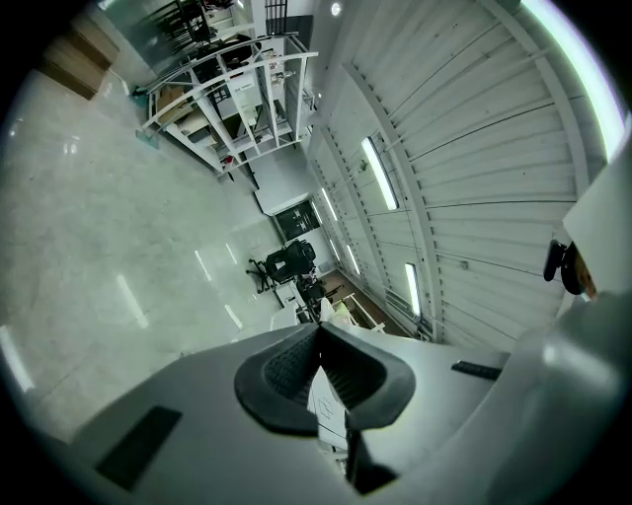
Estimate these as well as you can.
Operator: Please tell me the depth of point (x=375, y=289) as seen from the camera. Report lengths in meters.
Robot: 5.11
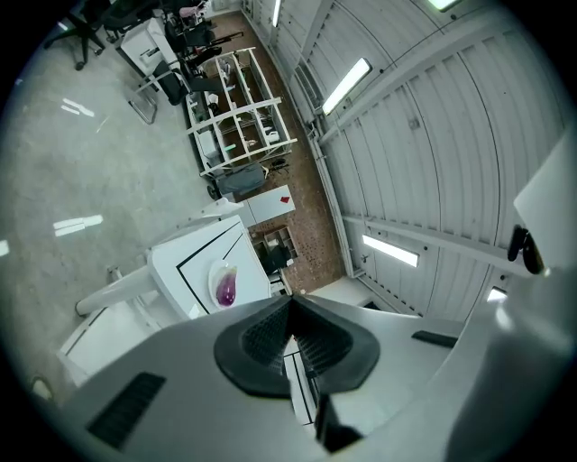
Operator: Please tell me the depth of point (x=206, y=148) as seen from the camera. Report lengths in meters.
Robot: 2.18
